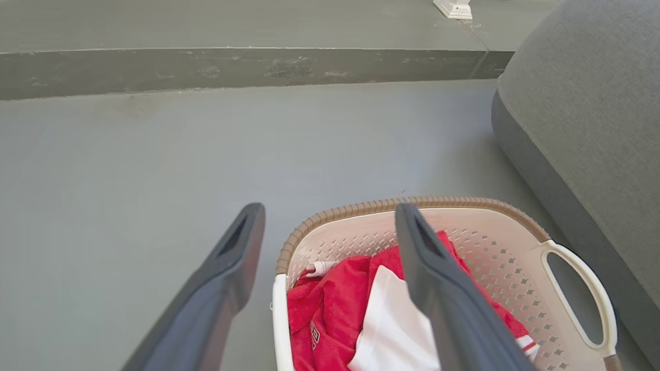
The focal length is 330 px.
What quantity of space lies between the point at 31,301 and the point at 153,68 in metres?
0.346

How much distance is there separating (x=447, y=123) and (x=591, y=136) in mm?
253

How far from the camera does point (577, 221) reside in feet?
1.441

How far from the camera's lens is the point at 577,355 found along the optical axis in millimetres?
293

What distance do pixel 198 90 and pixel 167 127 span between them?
0.092 meters

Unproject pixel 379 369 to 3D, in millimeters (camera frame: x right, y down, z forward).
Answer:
(46, 171, 299)

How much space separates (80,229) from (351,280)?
12.54 inches

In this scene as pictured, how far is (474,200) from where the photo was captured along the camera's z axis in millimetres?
339

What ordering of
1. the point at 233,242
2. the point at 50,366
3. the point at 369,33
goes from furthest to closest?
the point at 369,33 → the point at 50,366 → the point at 233,242

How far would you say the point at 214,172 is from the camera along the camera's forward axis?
453 millimetres

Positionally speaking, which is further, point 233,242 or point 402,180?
point 402,180

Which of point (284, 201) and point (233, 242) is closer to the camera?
point (233, 242)

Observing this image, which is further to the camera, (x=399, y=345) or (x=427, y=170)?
(x=427, y=170)

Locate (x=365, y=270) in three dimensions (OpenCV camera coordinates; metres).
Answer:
(0.037, 0.090, 0.344)

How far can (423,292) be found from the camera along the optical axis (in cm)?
8.2

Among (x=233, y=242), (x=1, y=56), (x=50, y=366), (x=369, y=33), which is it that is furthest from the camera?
(x=369, y=33)

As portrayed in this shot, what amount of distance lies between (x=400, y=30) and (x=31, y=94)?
2.068 feet

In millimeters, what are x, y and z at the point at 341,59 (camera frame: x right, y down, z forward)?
(20, -223, 587)

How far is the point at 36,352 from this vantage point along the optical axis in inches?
11.35

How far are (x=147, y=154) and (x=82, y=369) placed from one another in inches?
10.59

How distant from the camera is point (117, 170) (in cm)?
42.1

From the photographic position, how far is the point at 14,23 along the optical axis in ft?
1.423

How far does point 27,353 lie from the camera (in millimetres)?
286
